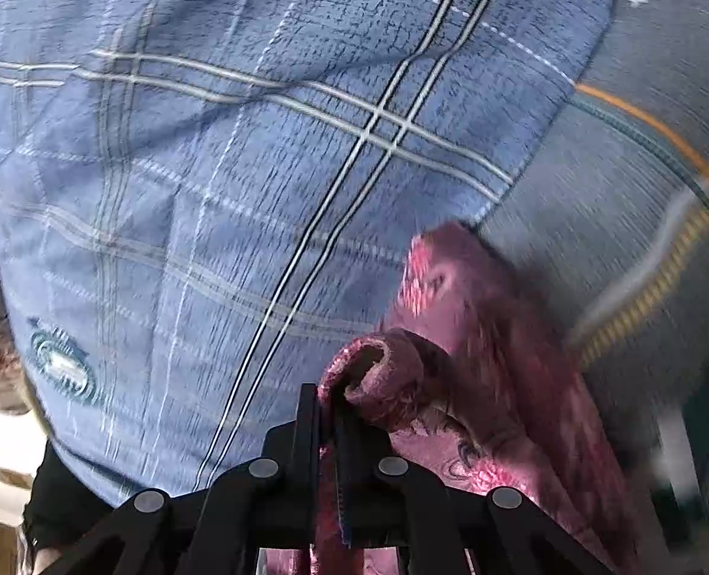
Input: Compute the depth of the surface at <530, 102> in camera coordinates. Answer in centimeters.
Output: 16.0
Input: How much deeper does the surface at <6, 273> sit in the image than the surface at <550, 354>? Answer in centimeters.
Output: 16.6
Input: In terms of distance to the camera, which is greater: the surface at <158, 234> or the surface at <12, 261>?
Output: surface at <12, 261>
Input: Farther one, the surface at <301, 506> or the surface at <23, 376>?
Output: surface at <23, 376>
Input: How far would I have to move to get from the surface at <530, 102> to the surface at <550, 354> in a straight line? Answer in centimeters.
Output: 12.6
